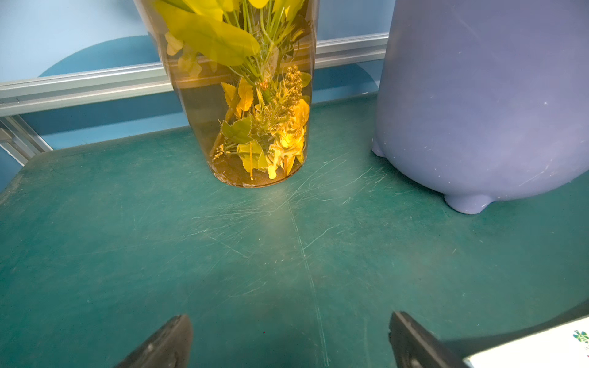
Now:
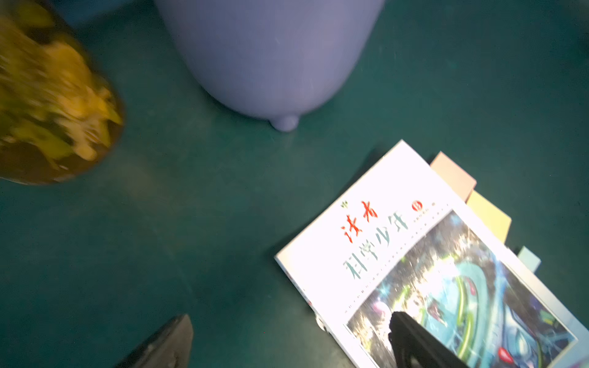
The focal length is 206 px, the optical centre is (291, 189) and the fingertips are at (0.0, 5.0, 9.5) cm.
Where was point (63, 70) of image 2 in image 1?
[296, 115]
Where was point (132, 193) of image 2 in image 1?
[292, 215]
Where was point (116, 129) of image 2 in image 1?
[296, 165]
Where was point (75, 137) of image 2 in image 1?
[274, 160]
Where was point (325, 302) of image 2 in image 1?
out of view
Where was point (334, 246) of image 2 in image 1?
out of view
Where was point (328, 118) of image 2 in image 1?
[525, 216]
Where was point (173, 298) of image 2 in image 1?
[300, 337]
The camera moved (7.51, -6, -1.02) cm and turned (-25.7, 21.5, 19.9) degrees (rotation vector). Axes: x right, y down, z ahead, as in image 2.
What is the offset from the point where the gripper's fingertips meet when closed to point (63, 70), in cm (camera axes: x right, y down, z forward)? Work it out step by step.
Same point in image 1: (296, 115)
Lens distortion: small
With the camera's turn undone = (296, 115) rotated by (25.7, -21.5, -19.9) degrees = (141, -15)
Shift in y = -15 - 70 = -85 px
Pixels from centre = -15 - 189 = -204 px
Depth = (focal length * move down - pixels from centre * move ahead) / shift = (206 * (-6) - (-204) * (-1.02)) / (-85) = (-1236 - 208.08) / (-85) = -1444.08 / (-85) = 17.0 cm
Right of the camera ≈ -18.9 cm
Down from the camera ≈ -9.2 cm
Offset = (right, down, depth) - fingertips = (-18.9, -9.2, 17.0) - (0.0, 5.0, 9.5) = (-18.9, -14.2, 7.5) cm
Between the fingers? no
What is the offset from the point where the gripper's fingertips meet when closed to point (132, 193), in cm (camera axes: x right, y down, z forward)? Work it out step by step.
Same point in image 1: (292, 215)
Lens distortion: small
With the camera's turn undone = (292, 215) rotated by (25.7, -21.5, -19.9) degrees = (202, 132)
Shift in x = 202 - 132 = 70 px
Pixels from centre = 202 - 291 = -89 px
Depth = (focal length * move right - pixels from centre * move ahead) / shift = (206 * 7.51 - (-89) * (-1.02)) / 70 = (1547.06 - 90.78) / 70 = 1456.28 / 70 = 20.8 cm
Right of the camera = (x - centre x) * depth / focal length = (132 - 291) * 20.8 / 206 = -16.1 cm
Down from the camera = (y - centre y) * depth / focal length = (193 - 189) * 20.8 / 206 = 0.4 cm
Offset = (right, down, depth) - fingertips = (-16.1, 0.4, 20.8) - (0.0, 5.0, 9.5) = (-16.1, -4.6, 11.3) cm
Between the fingers? no
